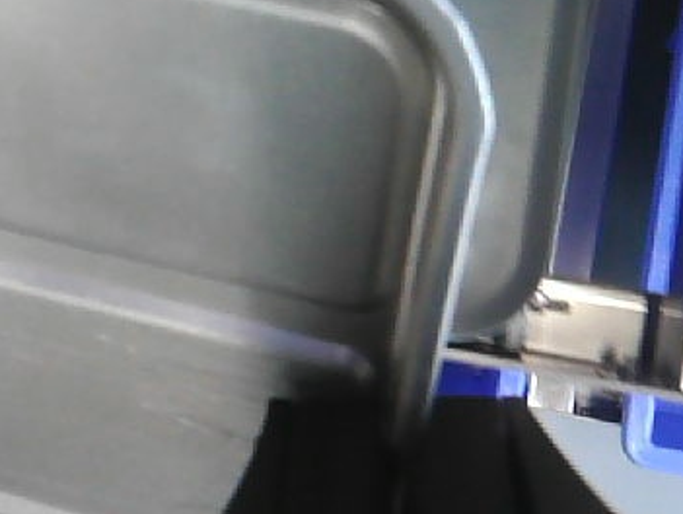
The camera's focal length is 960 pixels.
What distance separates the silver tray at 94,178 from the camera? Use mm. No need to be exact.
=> 139 mm
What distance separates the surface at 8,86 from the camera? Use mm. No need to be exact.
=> 134 mm
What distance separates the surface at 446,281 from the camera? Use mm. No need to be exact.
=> 114 mm
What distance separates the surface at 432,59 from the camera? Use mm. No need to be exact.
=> 114 mm
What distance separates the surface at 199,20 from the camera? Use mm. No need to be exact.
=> 123 mm
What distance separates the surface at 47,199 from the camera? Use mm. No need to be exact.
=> 143 mm
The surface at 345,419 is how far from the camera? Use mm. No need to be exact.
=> 109 mm
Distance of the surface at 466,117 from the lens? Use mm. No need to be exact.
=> 112 mm
